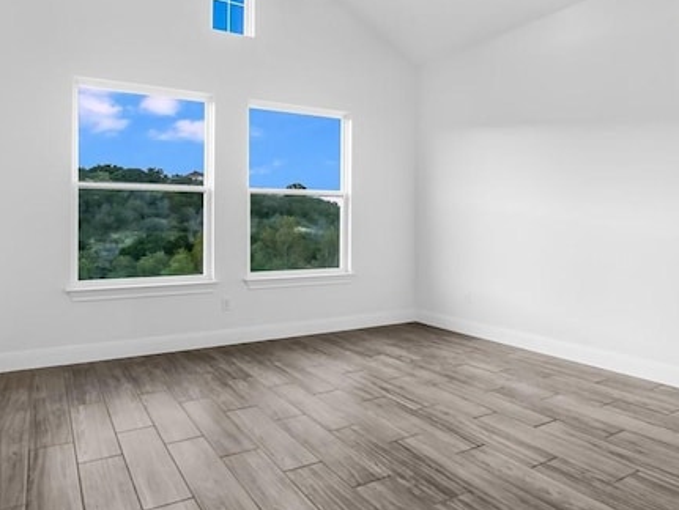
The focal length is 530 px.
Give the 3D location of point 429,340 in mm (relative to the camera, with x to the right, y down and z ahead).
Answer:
(853, 800, 5005)

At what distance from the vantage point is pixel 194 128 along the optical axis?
471 centimetres

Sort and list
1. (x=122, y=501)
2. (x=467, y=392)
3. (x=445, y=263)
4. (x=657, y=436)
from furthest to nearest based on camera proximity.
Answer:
1. (x=445, y=263)
2. (x=467, y=392)
3. (x=657, y=436)
4. (x=122, y=501)

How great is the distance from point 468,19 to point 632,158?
78.6 inches

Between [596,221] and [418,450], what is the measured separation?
2.50 meters

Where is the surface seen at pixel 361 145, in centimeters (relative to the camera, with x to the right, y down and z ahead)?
(24, -117, 550)

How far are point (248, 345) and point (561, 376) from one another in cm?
261

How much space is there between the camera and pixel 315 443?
2.77 metres

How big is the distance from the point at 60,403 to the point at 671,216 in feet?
13.8

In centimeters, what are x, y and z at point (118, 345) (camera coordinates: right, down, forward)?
(-176, 71, 437)

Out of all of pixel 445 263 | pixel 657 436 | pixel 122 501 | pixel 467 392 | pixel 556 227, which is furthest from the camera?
pixel 445 263

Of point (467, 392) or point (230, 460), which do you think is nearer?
point (230, 460)

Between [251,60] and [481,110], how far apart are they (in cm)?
225

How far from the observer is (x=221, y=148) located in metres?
4.71

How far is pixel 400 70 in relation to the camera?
5674 mm

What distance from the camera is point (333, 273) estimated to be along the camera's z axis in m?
5.46

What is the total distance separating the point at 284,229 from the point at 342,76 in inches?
66.3

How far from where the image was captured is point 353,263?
18.1 feet

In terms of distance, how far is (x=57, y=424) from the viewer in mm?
3054

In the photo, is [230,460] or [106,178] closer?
[230,460]

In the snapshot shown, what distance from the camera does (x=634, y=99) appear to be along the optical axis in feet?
12.3

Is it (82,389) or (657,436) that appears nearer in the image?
(657,436)

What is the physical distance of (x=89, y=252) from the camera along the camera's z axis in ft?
14.2
